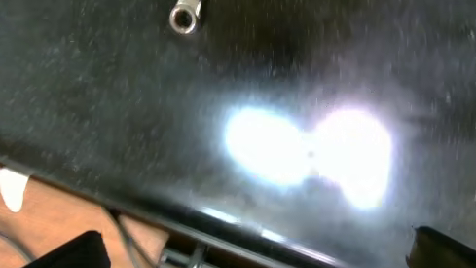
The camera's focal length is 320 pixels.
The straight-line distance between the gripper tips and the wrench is 17.1 cm.
